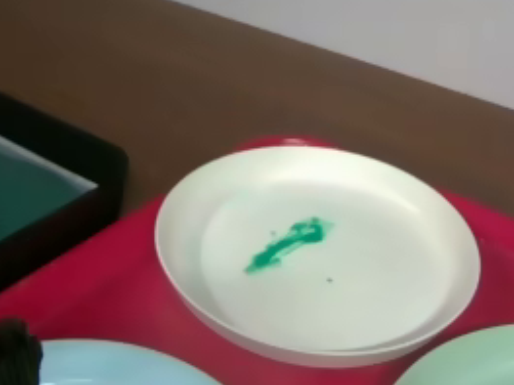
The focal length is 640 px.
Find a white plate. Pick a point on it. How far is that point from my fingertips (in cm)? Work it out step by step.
Where the fingertips would meet: at (334, 353), depth ≈ 9.5 cm
White plate: at (348, 298), depth ≈ 35.6 cm
Forward = object depth − fingertip depth = 35.6 − 9.5 = 26.1 cm
Right of the fingertips ≈ 0.7 cm
Down from the fingertips ≈ 6.5 cm
Distance = √(forward² + right² + down²) = √(26.1² + 0.7² + 6.5²) = 26.9 cm
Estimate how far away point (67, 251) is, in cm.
34.4
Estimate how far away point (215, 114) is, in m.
0.54
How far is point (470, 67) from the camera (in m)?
0.64
